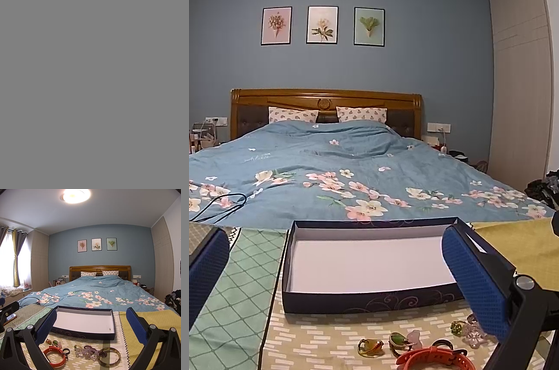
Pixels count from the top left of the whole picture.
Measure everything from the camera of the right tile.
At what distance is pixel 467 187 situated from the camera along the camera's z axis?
112.6cm

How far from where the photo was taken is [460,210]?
824mm

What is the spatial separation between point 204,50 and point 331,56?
4.343ft

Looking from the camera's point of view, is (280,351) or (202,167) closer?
(280,351)

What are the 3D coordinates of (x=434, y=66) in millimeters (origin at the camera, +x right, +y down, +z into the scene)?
(627, -1141, 2394)

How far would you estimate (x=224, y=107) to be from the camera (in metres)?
2.205

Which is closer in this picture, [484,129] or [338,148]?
[338,148]

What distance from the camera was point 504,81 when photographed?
2319mm

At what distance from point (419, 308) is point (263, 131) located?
1937 millimetres

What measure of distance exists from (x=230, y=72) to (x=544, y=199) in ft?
9.439

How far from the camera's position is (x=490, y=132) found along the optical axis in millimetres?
2670

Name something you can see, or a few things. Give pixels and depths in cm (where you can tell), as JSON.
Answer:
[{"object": "blue floral cover", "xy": [315, 177]}, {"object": "dark blue box", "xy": [367, 265], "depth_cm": 37.3}]

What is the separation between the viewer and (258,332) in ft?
0.727

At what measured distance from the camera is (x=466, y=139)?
2652 mm

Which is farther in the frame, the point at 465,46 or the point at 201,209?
the point at 465,46

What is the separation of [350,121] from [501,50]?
1.768 meters

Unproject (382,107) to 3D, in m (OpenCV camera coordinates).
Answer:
(0.083, -0.698, 2.328)

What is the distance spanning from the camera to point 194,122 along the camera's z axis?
7.210ft
